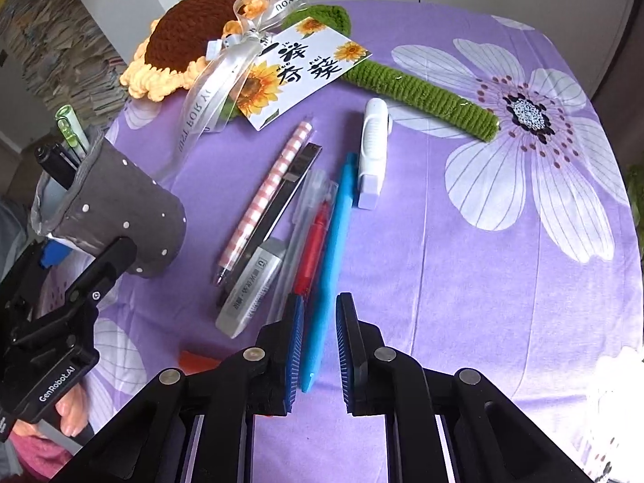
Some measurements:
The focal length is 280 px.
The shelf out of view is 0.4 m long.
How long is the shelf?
The shelf is 0.4 m long.
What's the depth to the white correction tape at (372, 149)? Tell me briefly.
Looks like 6.1 inches.
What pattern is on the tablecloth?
Floral
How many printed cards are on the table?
Just one
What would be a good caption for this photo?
Gripper over pens on a purple tablecloth
